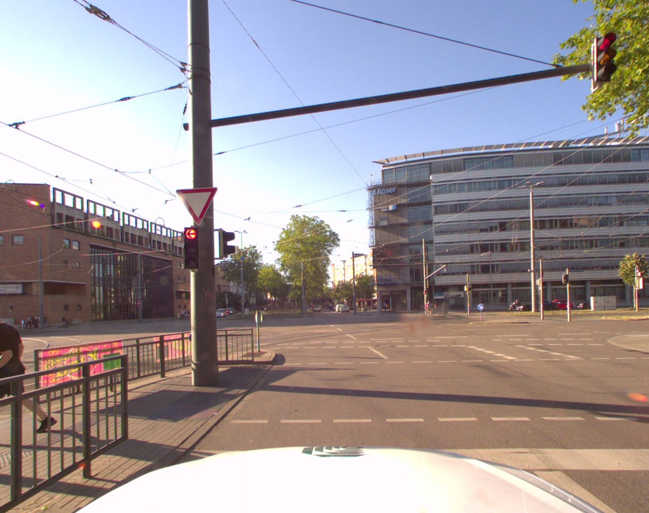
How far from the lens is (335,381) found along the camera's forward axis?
7.55 m

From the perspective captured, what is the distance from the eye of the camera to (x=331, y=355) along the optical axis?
37.0 ft

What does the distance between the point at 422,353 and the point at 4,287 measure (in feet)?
208

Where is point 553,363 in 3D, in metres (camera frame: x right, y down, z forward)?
(5.83, 2.68, 9.18)

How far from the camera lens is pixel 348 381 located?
737 centimetres

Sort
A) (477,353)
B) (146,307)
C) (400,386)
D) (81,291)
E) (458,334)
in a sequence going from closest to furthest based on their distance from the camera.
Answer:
(400,386)
(477,353)
(458,334)
(81,291)
(146,307)

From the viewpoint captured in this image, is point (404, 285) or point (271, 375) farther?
point (404, 285)

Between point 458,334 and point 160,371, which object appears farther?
point 458,334

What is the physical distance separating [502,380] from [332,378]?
3423 mm

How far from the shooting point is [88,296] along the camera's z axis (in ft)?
198

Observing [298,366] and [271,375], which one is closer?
[271,375]

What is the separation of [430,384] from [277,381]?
307cm

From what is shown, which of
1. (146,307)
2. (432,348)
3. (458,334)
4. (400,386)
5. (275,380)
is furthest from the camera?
(146,307)

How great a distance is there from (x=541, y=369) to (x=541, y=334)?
10.1 m

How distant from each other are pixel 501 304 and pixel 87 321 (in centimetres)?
6616

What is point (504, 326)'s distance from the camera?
2174 centimetres

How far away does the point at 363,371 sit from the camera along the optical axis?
8.55 metres

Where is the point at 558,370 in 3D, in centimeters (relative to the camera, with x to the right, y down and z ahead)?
(535, 257, 826)

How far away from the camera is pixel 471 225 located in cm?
5992

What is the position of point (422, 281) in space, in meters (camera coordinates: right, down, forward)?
(15.95, 4.12, 60.71)

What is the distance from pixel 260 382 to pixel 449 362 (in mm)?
5072

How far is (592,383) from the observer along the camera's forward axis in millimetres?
6823

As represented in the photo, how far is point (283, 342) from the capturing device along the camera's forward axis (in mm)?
16702
